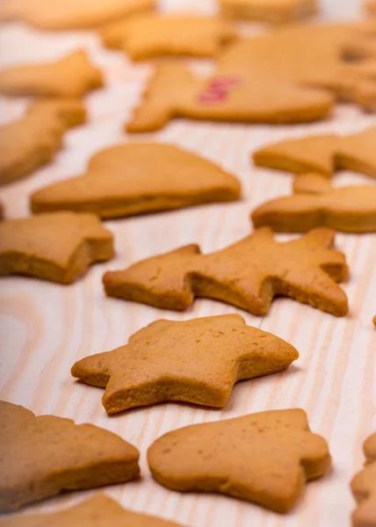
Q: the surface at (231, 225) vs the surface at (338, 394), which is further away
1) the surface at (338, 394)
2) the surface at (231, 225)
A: 2) the surface at (231, 225)
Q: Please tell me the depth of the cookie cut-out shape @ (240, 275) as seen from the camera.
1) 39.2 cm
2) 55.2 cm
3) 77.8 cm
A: 1) 39.2 cm
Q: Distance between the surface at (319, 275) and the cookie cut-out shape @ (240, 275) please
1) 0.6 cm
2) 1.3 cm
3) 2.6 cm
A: 3) 2.6 cm
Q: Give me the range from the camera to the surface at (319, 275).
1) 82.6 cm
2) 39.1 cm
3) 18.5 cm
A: 2) 39.1 cm
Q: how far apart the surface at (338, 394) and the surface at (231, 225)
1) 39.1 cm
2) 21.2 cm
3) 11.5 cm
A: 3) 11.5 cm
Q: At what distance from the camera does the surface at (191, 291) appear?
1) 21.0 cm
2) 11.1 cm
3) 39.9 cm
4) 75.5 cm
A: 3) 39.9 cm
